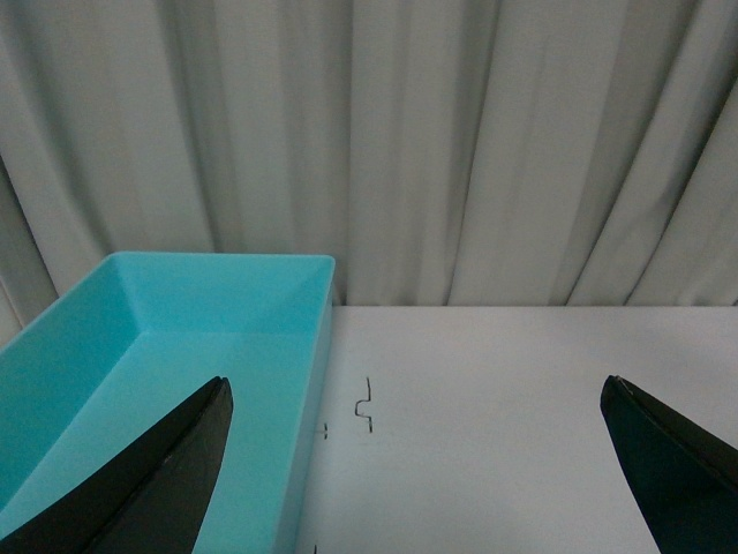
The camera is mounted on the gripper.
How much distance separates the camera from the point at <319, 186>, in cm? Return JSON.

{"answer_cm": 48.5}

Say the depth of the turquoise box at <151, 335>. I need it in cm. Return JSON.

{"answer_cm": 52.1}

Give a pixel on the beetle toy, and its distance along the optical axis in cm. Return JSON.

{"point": null, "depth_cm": null}

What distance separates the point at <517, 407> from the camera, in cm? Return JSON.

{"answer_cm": 43.7}

